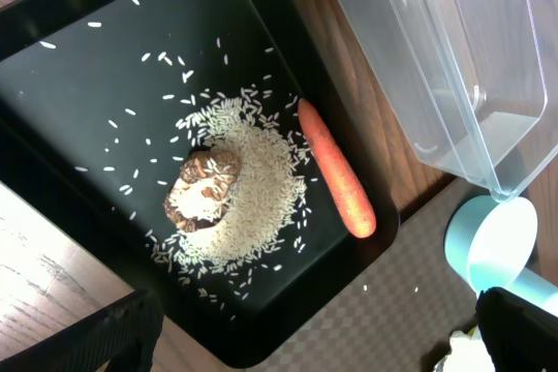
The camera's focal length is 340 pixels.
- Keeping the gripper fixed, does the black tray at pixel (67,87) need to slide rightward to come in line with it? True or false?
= True
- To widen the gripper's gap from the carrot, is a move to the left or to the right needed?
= left
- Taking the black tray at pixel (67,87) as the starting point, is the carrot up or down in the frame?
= down
